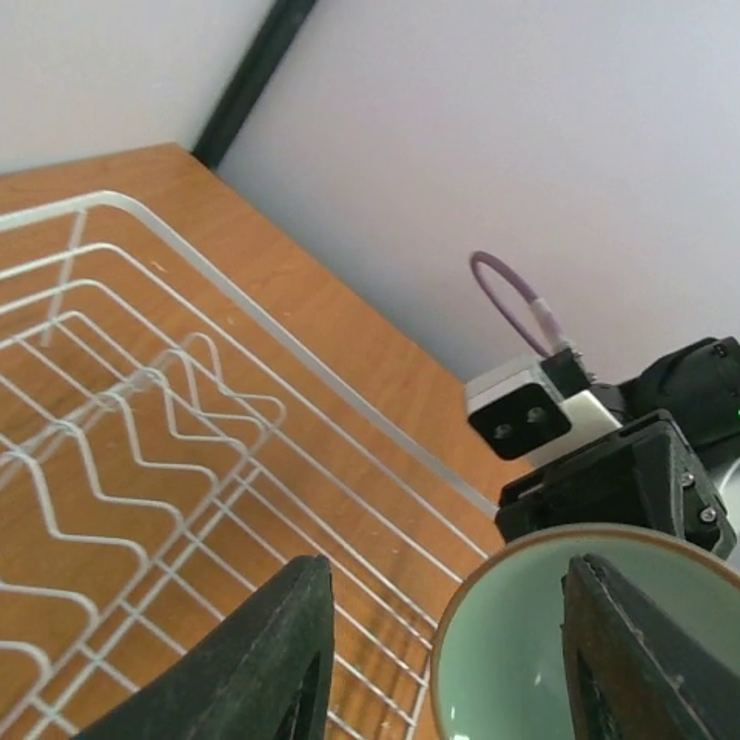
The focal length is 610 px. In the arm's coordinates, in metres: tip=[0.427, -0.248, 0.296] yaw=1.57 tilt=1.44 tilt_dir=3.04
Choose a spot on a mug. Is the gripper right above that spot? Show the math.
Mug: pixel (478, 631)
Spot straight below the gripper: below the image
Gap right in the image ≈ 0.068 m
Gap up in the image ≈ 0.057 m
Image right, in the arm's axes = (cos(yaw), sin(yaw)) = (cos(1.57), sin(1.57)) = (0.001, 1.000)
Image up, in the arm's axes = (-sin(yaw), cos(yaw)) = (-1.000, 0.001)
Move = gap right × image right + gap up × image up = 0.068 × (0.001, 1.000) + 0.057 × (-1.000, 0.001) = (-0.057, 0.068) m
New position = tip + move = (0.427, -0.248) + (-0.057, 0.068) = (0.370, -0.180) m
Distance to move = √((-0.057)² + 0.068²) = 0.089 m
Lined up (within 0.02 m)? 0.089 ≥ 0.02, so no
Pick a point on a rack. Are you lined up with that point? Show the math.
Rack: pixel (139, 463)
Spot straight below the gripper: below the image
Gap right in the image ≈ -0.044 m
Gap up in the image ≈ 0.238 m
Image right, in the arm's axes = (cos(yaw), sin(yaw)) = (cos(1.57), sin(1.57)) = (0.001, 1.000)
Image up, in the arm's axes = (-sin(yaw), cos(yaw)) = (-1.000, 0.001)
Move = gap right × image right + gap up × image up = -0.044 × (0.001, 1.000) + 0.238 × (-1.000, 0.001) = (-0.238, -0.044) m
New position = tip + move = (0.427, -0.248) + (-0.238, -0.044) = (0.189, -0.292) m
Distance to move = √((-0.238)² + (-0.044)²) = 0.242 m
Lined up (within 0.02 m)? 0.242 ≥ 0.02, so no
